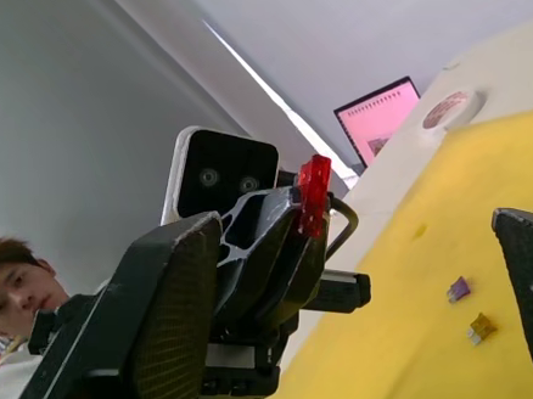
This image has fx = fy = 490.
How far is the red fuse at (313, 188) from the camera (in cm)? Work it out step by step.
True size ~ 2.1 cm
Opposite edges: (309, 235), (316, 155)
Apparent size = sqrt((316 - 309)**2 + (235 - 155)**2) = 80 px
Distance from the camera = focal length * true size / apparent size = 490 * 2.1 / 80 = 12.9 cm
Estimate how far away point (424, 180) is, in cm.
59.6
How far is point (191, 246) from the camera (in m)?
0.08
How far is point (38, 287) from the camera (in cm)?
101.0
